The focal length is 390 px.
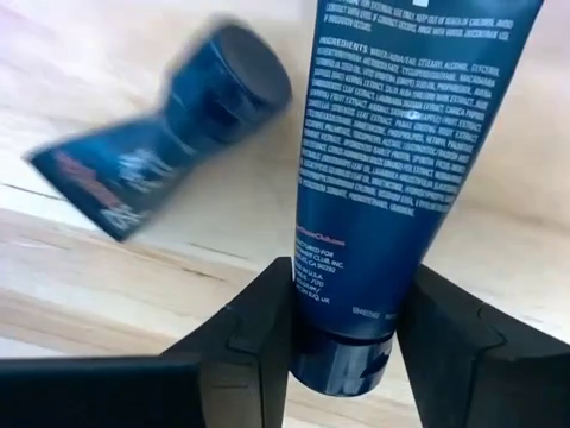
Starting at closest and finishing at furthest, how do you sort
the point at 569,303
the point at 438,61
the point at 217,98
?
the point at 438,61 → the point at 217,98 → the point at 569,303

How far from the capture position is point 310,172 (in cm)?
8.0

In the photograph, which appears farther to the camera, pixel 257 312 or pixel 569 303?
pixel 569 303

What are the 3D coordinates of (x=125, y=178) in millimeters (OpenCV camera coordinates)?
(-49, -11, 123)

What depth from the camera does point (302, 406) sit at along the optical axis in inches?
6.65

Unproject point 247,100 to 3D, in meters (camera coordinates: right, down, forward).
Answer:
(-0.009, -0.028, 0.096)

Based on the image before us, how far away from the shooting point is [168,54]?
0.132 meters

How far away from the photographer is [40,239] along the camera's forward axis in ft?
0.590

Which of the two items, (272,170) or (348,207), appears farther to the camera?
(272,170)

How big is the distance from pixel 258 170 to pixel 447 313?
85 millimetres

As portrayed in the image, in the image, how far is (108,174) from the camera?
125 millimetres

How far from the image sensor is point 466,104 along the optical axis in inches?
2.80

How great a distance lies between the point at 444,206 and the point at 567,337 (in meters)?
0.089

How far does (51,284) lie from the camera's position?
18.8 cm

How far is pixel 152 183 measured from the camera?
122mm

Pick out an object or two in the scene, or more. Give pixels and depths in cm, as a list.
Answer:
- dark blue tube (403, 107): 7.2 cm

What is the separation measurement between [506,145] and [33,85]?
168 millimetres
